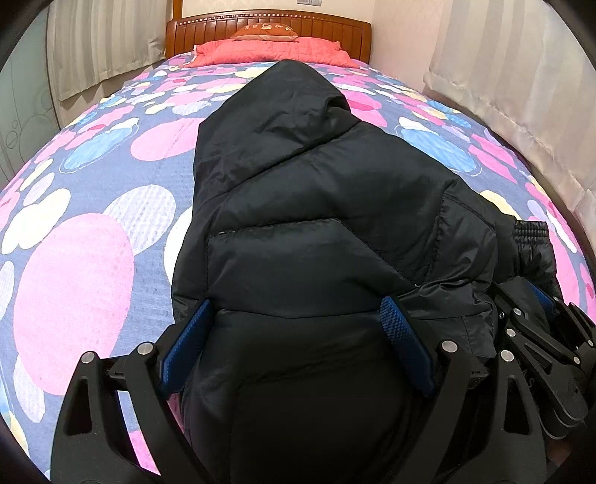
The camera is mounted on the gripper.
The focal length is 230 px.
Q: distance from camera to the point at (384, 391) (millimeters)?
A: 76 millimeters
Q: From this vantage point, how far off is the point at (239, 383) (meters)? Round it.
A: 0.08 meters
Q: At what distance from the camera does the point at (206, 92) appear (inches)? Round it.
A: 17 inches
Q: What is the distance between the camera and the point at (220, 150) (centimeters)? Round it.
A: 11 centimeters
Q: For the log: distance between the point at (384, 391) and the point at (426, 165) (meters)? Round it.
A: 0.10 meters
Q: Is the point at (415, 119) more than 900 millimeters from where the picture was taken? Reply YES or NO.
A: NO
